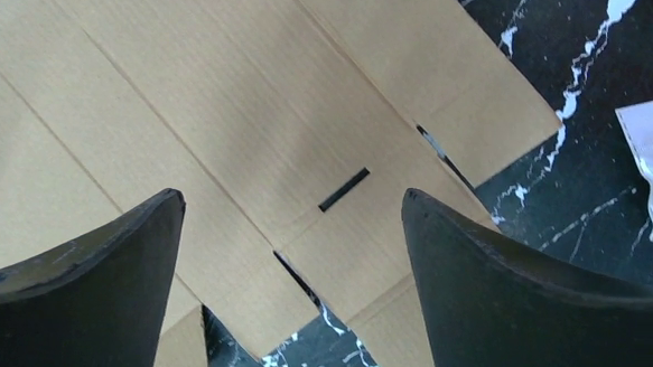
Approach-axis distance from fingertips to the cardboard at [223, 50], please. 3.6 inches
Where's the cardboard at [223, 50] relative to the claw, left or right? left
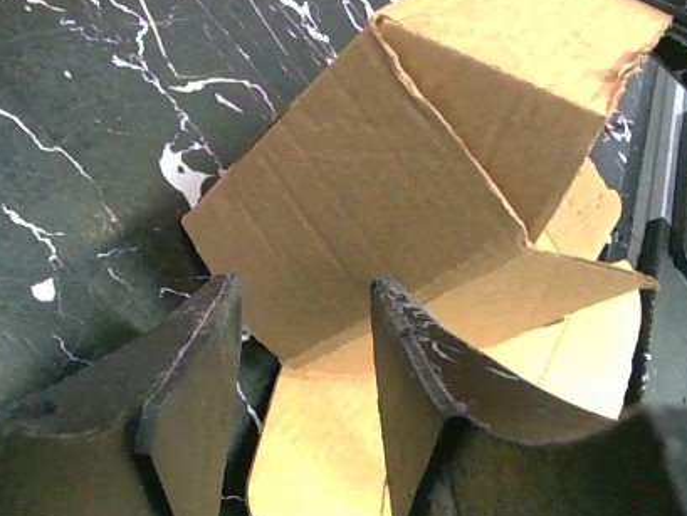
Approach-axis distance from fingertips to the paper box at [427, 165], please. 0.6 inches
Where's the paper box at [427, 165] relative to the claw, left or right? right
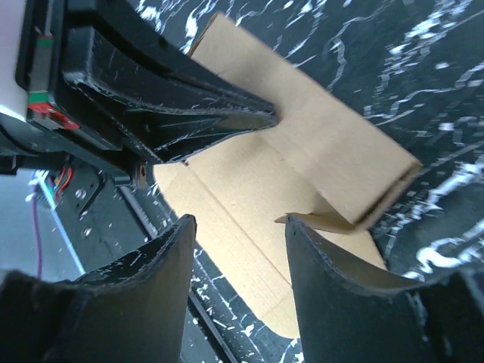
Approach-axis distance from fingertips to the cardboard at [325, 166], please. 1.7 inches
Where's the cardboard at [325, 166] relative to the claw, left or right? right
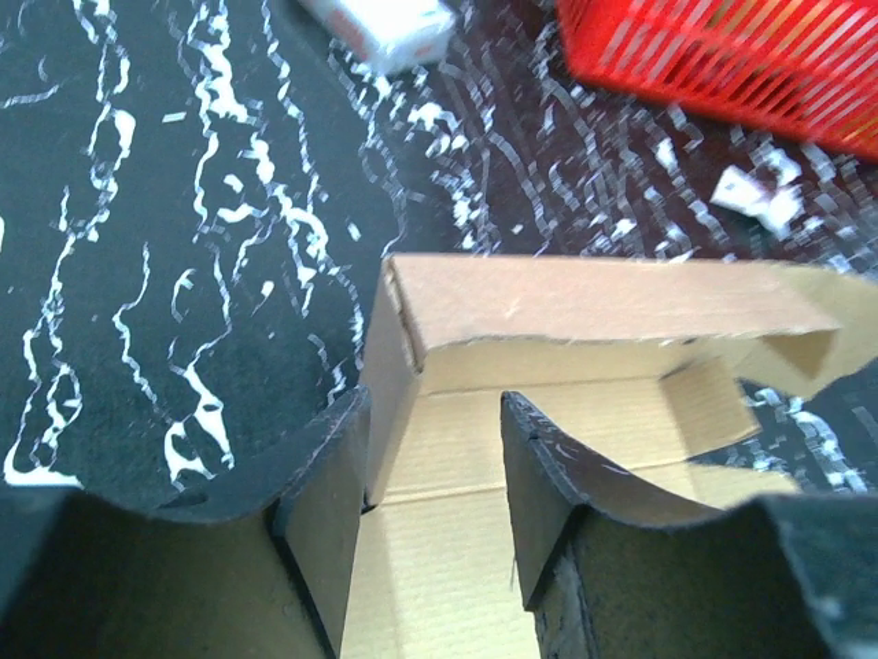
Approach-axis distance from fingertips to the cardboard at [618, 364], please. 3.5 inches
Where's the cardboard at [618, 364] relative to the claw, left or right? right
